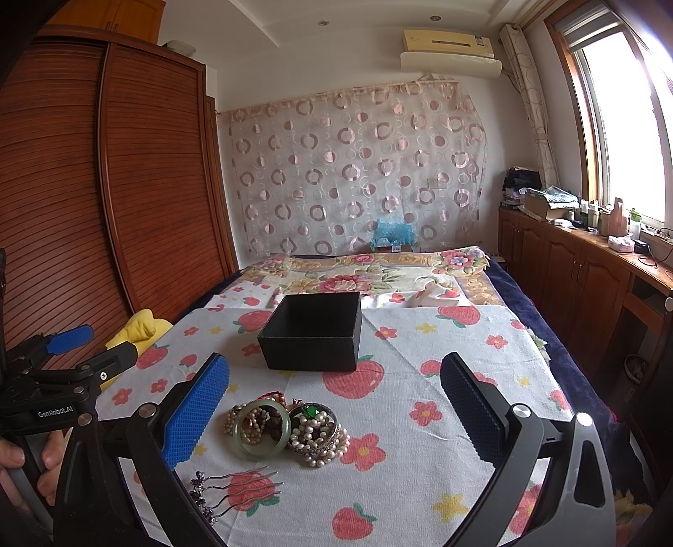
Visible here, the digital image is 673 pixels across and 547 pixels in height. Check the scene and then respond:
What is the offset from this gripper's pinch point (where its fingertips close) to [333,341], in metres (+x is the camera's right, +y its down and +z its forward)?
(-0.003, 0.033, 0.181)

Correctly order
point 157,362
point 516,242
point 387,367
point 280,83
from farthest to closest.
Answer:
point 280,83, point 516,242, point 157,362, point 387,367

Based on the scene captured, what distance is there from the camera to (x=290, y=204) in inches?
86.79

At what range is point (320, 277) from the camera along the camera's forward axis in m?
1.408

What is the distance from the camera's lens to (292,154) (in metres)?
2.020

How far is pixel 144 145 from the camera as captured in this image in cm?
76.9

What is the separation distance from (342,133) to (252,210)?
1077mm

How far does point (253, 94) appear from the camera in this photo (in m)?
1.849

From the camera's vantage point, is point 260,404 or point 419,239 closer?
point 260,404

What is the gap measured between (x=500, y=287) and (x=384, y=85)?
5.935ft

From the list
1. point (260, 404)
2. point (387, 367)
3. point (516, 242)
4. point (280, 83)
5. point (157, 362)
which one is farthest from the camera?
point (280, 83)

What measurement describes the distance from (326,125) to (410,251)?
4.168ft

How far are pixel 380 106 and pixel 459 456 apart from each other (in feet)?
7.414

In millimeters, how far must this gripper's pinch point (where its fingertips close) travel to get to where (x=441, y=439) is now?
179

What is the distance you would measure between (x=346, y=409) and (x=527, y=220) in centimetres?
189.1

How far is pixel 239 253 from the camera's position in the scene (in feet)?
8.097

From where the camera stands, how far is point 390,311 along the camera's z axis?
1.499ft

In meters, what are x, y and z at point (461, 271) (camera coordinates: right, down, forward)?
(0.662, -0.065, 1.246)

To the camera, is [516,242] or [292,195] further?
[292,195]

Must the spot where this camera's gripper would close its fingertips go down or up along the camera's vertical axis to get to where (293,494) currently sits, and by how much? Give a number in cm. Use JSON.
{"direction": "down", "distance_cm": 15.5}

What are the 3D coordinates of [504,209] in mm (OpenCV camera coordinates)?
(1418, -625, 1780)

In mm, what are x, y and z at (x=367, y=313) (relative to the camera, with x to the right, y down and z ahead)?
(57, 53, 459)

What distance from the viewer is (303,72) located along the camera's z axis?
1.719 metres

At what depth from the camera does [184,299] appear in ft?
3.629

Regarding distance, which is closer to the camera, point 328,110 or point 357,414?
point 357,414

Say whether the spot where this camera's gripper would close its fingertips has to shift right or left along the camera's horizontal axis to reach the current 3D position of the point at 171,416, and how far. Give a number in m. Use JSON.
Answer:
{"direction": "left", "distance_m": 0.054}

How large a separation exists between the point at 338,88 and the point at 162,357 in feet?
7.468
